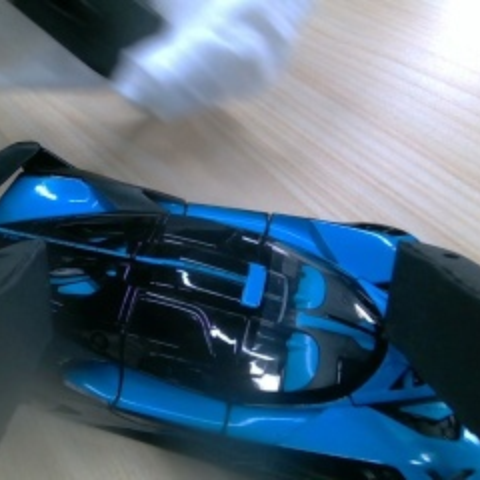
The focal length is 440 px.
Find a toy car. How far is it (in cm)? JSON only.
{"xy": [219, 303], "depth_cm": 10.2}
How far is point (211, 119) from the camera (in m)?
0.193
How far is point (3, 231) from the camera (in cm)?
12.0
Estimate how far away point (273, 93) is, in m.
0.202
